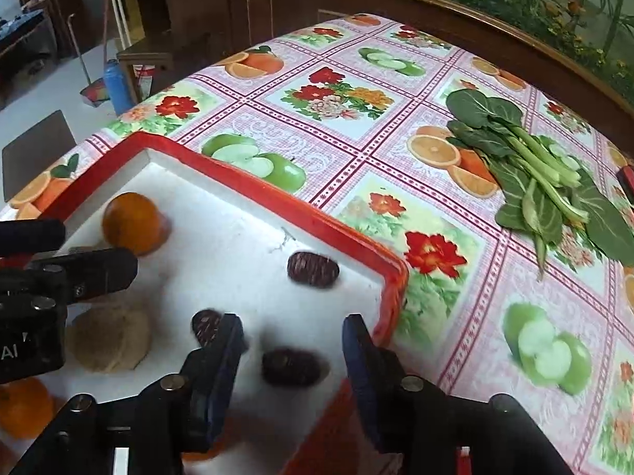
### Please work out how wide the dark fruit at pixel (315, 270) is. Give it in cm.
1.6 cm

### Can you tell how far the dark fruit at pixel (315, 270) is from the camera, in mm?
160 mm

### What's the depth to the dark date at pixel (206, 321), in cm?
13.9 cm

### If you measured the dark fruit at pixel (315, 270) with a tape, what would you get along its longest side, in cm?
2.6 cm

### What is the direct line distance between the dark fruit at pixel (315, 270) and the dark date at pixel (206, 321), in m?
0.059 m

